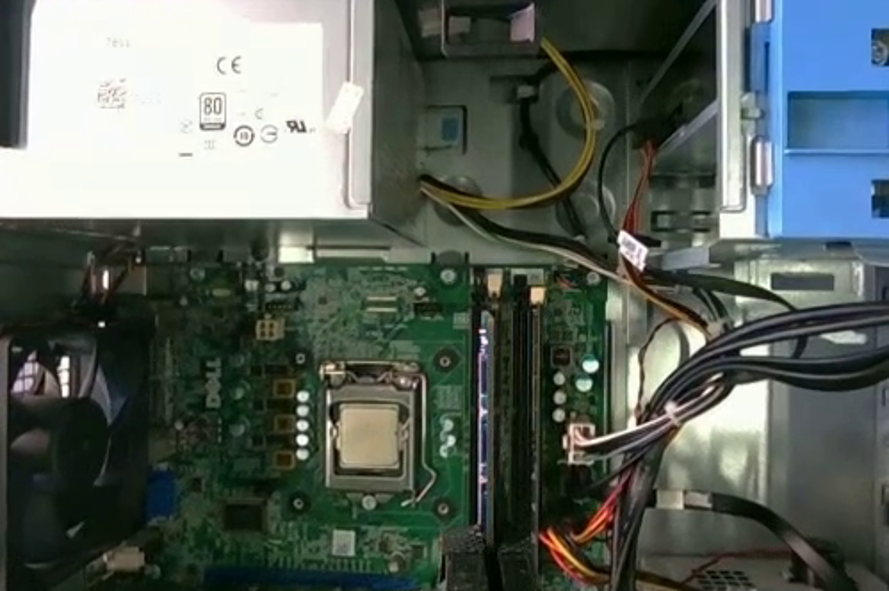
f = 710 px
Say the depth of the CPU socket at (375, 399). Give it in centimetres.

Its depth is about 35.7 cm.

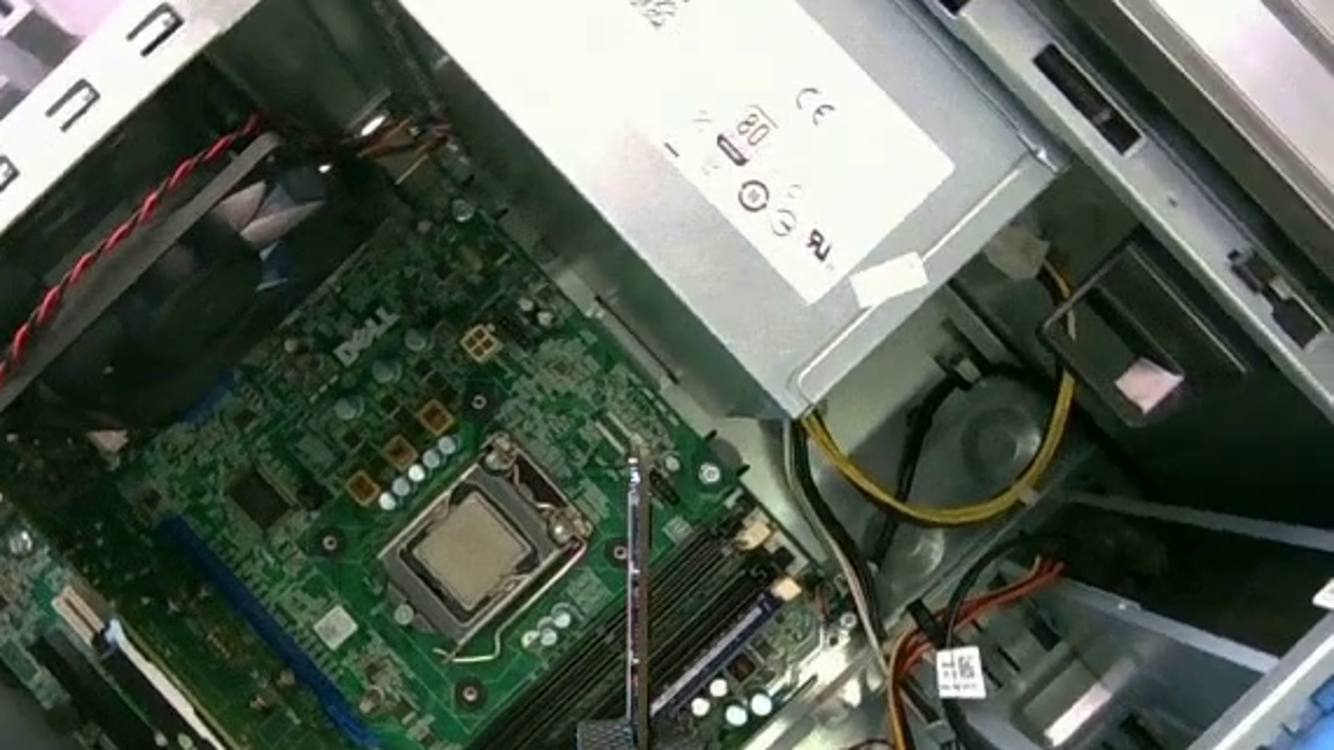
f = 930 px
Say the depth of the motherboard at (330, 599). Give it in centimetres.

Its depth is about 33.7 cm.

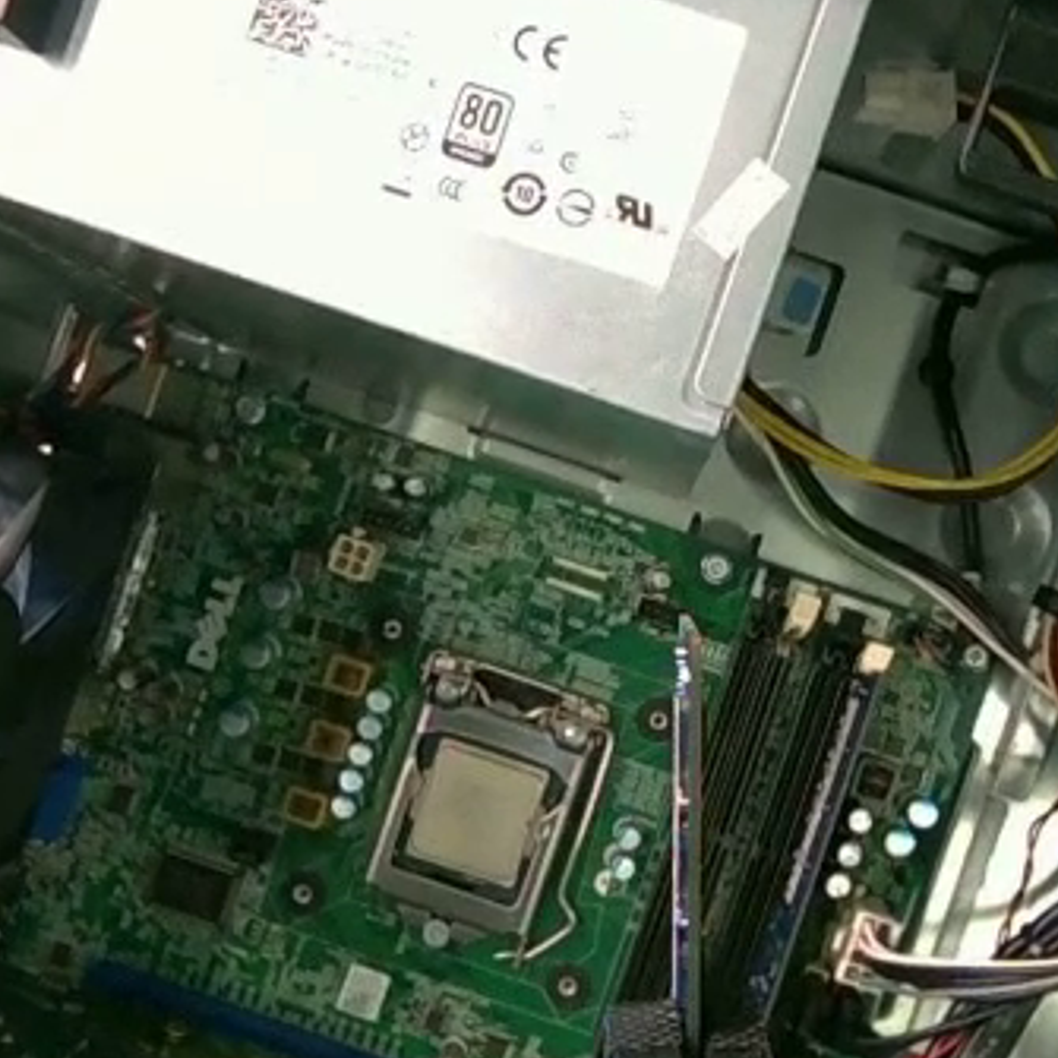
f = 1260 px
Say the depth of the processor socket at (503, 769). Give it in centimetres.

Its depth is about 32.8 cm.

